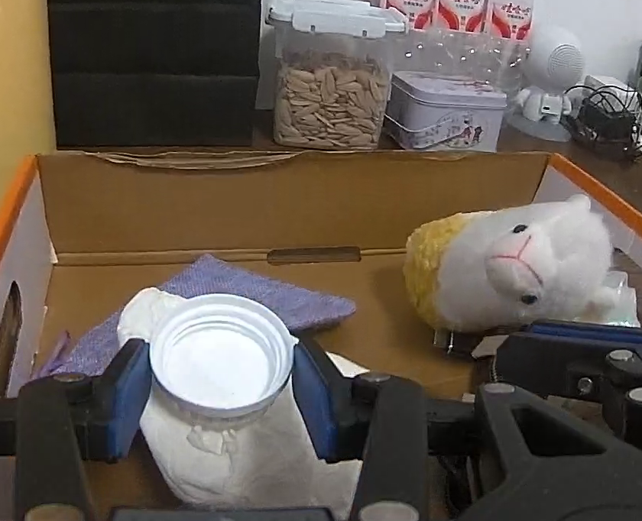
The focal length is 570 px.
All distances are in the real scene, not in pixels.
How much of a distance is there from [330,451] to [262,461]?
4.6 centimetres

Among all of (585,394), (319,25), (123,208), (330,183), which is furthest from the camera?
(319,25)

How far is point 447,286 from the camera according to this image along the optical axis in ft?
0.830

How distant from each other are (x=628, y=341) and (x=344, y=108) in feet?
1.218

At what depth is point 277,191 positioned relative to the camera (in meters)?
0.318

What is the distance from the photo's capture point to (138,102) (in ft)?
1.491

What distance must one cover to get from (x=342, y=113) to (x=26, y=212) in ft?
1.016

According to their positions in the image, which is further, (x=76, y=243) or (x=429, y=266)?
(x=76, y=243)

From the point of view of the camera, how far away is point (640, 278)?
285 millimetres

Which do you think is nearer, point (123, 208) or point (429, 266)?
point (429, 266)

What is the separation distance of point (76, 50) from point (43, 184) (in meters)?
0.207

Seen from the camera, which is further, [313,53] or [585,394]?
[313,53]

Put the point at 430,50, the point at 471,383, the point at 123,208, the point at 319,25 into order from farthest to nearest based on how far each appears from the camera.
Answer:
1. the point at 430,50
2. the point at 319,25
3. the point at 123,208
4. the point at 471,383

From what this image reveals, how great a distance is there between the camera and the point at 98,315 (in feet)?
0.898

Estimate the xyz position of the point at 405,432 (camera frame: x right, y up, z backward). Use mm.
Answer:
(14, -27, -88)

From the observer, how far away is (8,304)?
20.2cm

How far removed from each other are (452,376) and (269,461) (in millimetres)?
145

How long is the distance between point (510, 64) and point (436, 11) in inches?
4.33

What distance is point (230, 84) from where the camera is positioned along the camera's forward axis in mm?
464

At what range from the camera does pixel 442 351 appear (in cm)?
28.3

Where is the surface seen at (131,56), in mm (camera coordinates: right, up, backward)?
(-155, 170, -435)

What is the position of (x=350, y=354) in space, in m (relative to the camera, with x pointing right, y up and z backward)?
(0.015, -0.046, -0.278)

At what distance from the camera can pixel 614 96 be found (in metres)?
0.614
